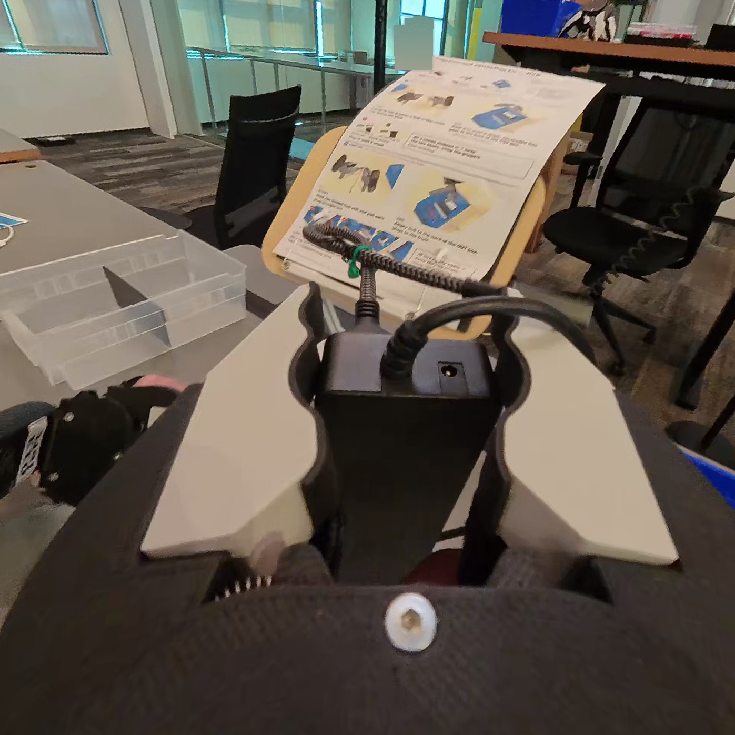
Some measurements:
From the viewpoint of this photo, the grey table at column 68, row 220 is 123cm away.
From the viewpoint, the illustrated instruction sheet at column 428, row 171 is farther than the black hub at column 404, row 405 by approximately 40cm.
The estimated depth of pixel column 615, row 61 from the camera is 123cm.
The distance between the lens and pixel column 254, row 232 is 165cm.
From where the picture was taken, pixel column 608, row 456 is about 7cm away.
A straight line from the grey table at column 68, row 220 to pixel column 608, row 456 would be 150cm long.
